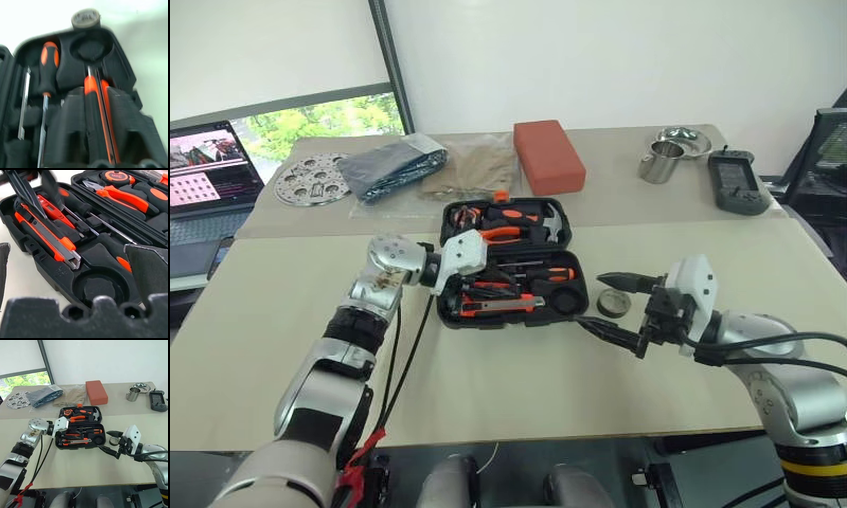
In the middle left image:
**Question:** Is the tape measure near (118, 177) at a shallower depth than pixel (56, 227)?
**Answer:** no

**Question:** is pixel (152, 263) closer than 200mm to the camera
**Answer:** yes

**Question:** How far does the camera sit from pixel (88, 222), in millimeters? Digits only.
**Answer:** 271

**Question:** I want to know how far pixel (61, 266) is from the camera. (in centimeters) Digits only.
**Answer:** 21.5

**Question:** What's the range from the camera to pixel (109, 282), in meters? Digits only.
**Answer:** 0.210

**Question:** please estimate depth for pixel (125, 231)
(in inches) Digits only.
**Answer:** 10.5

